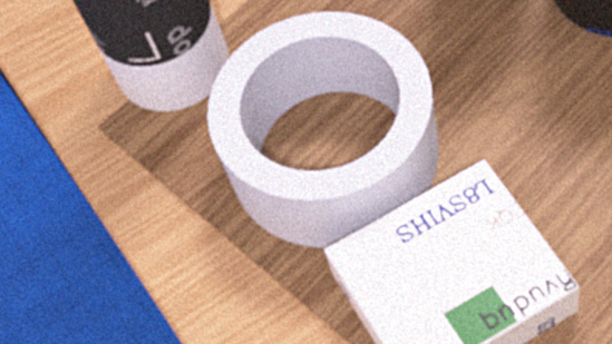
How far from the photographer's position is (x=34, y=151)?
5.797 feet

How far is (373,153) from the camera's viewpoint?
0.53m

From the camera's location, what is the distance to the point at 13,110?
181.2 centimetres

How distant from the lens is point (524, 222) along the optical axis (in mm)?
522

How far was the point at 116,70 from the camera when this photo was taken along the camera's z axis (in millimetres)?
601
